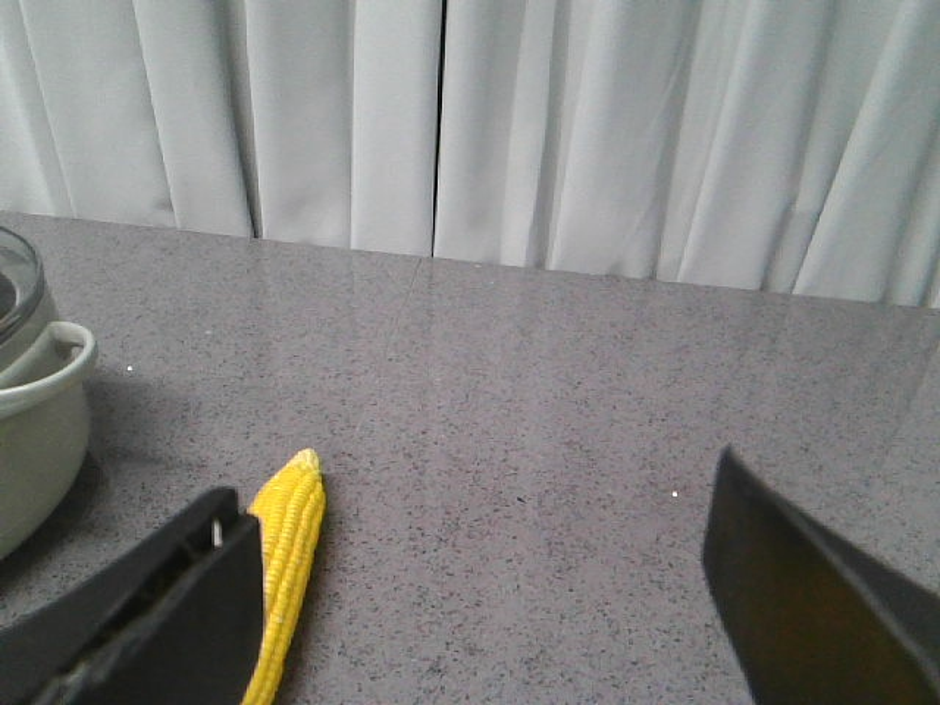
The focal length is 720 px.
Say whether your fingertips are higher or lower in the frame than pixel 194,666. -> Higher
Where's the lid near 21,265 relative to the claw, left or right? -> Left
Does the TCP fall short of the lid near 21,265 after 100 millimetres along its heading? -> Yes
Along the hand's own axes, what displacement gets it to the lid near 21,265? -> 260 millimetres to the left, 38 millimetres down and 307 millimetres forward
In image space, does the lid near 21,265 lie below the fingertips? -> No
